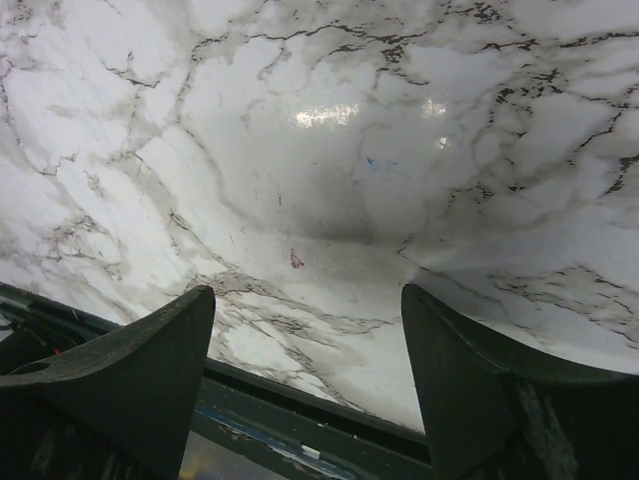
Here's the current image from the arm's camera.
Which one is less deep in the scene, the spot at 181,154 or the spot at 527,214?
Answer:
the spot at 527,214
The spot at 132,416 is how far from the camera, in centimetres?
Answer:
8.4 centimetres
Tell me: the spot at 47,267 or the spot at 263,351, which is nearer the camera?
Answer:
the spot at 263,351
Give me the range from the camera to the spot at 532,259. In centimetres, please.
Answer:
11.8 centimetres
Is the spot at 390,391 less than 10 centimetres away from where the picture was taken?
Answer:
no
Distance, the spot at 47,267 to the spot at 132,416, in centimetres?
Answer:
32.8 centimetres
